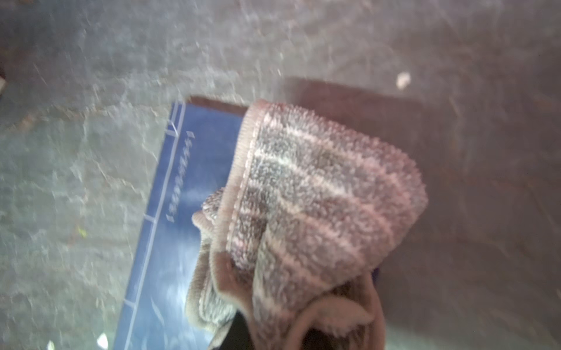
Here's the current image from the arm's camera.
Need the farther of the point at (x=386, y=38) and the grey-pink striped cloth at pixel (x=318, y=187) from the camera.
Answer:
point at (x=386, y=38)
Identify the one closer to the camera: the point at (x=107, y=22) or the point at (x=350, y=151).
Answer:
point at (x=350, y=151)
please estimate depth for the point at (x=171, y=151)
[centimeters] Leave out the unit.
Answer:
11.8
What's the spatial distance between the point at (x=100, y=194) and the point at (x=171, y=151), in centimeters? Leave out the unit.
Answer:
7.3
Can you estimate how far the grey-pink striped cloth at pixel (x=318, y=187) is from the point at (x=107, y=22), in centimeters? Leave out the unit.
Answer:
19.4
What's the camera depth reading for the point at (x=100, y=194), in centimeters? Leave out the unit.
Answer:
14.1
need distance the point at (x=379, y=47) to the point at (x=386, y=38)
[centimeters] Leave out the unit.
Answer:
0.5
